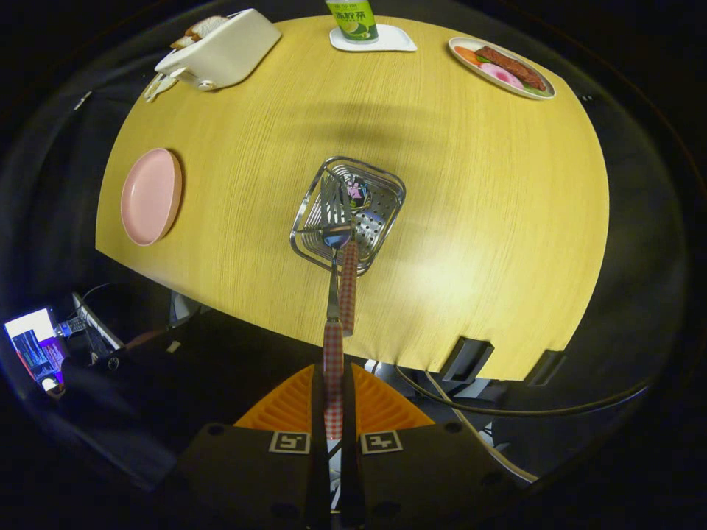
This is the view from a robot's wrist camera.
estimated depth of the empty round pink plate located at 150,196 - 338 mm
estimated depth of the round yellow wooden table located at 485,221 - 264 mm
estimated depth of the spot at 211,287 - 352 mm
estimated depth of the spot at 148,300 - 1187 mm
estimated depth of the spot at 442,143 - 255 mm
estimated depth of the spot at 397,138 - 265 mm
